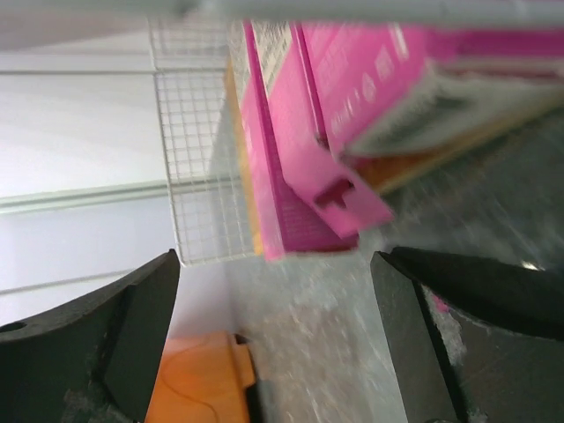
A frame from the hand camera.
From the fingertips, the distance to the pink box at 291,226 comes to 2.7 centimetres.
